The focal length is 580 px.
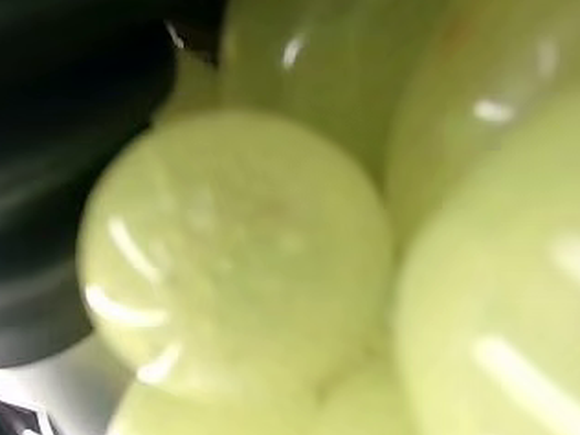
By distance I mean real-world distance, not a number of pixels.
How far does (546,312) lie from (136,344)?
3.8 cm

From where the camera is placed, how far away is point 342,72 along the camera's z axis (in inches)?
2.91

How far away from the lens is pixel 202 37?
8.5 centimetres

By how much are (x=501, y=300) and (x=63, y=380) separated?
6.2 centimetres

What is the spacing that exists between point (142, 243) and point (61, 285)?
0.72 inches

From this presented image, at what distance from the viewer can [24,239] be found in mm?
66

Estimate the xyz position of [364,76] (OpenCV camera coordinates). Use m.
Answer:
(0.009, -0.016, 0.074)

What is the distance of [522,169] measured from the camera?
4.9 centimetres

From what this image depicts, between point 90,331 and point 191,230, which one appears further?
point 90,331

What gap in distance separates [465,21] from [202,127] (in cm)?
2.8

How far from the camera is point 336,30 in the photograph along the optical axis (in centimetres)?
7.3

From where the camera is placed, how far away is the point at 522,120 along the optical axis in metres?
0.056

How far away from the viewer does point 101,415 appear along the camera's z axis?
3.18 inches

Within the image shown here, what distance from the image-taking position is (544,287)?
0.044m

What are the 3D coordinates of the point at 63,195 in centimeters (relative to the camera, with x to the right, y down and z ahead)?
(-2.6, -0.3, 6.6)

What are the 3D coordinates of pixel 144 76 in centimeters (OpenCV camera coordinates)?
(-1.6, -1.5, 6.5)

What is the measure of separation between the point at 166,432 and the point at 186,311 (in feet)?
0.066

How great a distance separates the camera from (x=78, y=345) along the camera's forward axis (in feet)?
0.257

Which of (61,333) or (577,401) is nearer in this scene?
(577,401)
